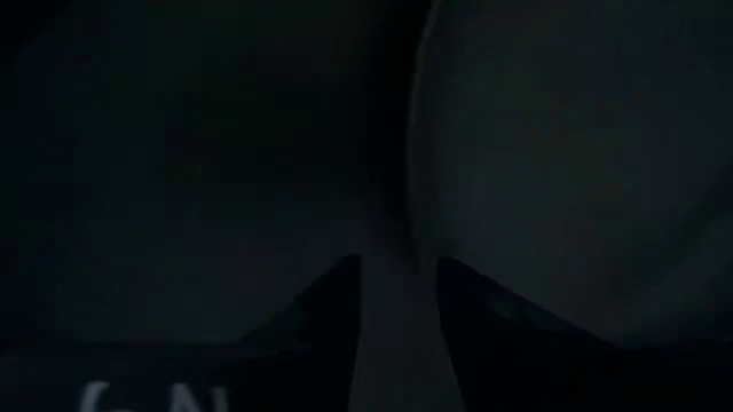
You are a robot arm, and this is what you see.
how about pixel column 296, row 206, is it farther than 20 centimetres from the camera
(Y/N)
N

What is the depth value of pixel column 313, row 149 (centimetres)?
Around 13.9 centimetres.

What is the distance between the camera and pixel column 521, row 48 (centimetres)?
Its depth is about 14.1 centimetres.

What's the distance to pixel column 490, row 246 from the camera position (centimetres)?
Roughly 16.3 centimetres.

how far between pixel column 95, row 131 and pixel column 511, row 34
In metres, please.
Around 0.149 metres, point to point.

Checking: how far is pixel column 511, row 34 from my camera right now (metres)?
Pixel column 511, row 34 sits about 0.138 metres away.

